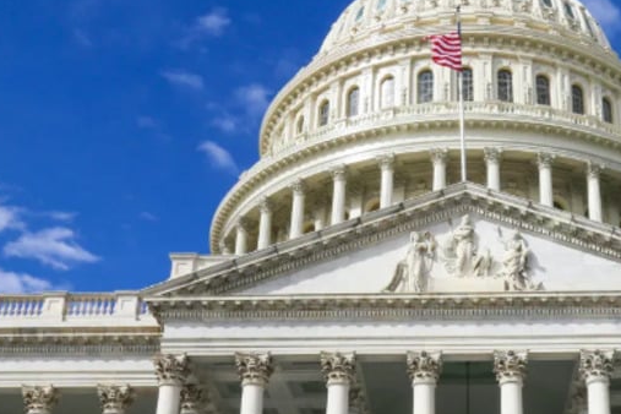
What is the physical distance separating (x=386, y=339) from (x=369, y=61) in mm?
35984

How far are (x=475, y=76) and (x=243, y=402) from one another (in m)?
36.3

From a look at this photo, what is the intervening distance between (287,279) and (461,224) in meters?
6.38

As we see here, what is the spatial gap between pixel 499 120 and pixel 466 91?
18.5 ft

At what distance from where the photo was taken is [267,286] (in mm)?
38952

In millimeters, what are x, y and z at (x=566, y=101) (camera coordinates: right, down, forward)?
(15605, -6515, 67913)

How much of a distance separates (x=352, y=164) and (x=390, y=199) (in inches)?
133

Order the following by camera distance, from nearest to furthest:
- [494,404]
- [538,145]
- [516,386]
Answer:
[516,386] → [494,404] → [538,145]

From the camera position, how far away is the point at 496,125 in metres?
62.6

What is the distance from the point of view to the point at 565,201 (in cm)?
6329

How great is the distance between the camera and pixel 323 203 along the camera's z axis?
66572 mm

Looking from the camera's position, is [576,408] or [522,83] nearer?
[576,408]

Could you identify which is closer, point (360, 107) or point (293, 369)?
point (293, 369)

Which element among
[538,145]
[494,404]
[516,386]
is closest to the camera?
[516,386]

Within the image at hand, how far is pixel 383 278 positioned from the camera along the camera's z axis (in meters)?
38.7

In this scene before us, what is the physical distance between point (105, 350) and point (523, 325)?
15.7 m

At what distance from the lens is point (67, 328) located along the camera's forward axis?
42.5 meters

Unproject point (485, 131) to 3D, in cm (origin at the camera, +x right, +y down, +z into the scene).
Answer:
(979, -424, 6261)

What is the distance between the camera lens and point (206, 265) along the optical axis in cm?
4247

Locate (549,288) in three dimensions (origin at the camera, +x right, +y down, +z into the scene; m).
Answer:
(8.16, 2.76, 37.76)

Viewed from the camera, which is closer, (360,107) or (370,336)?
(370,336)

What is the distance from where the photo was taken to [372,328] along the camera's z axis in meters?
37.8

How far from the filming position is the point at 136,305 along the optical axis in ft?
143
